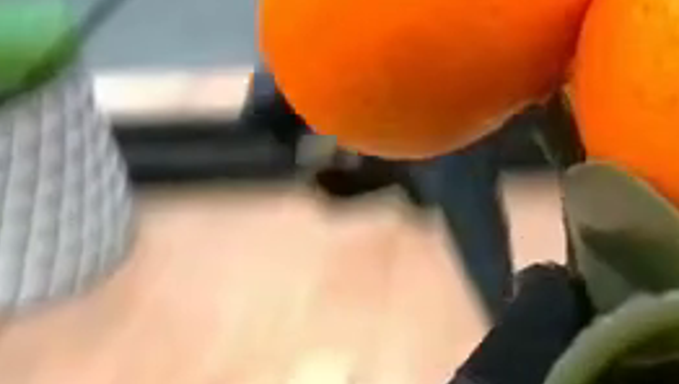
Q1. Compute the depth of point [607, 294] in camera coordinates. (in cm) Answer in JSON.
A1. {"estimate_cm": 8.5}

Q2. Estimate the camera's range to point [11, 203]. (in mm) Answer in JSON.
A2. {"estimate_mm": 514}

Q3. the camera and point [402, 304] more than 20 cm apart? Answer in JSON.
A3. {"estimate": true}

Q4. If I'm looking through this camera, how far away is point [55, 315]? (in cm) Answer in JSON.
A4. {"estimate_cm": 54.2}

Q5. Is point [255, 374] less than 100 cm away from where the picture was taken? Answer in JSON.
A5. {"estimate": true}

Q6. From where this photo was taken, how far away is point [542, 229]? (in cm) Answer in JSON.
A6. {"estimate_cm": 53.0}

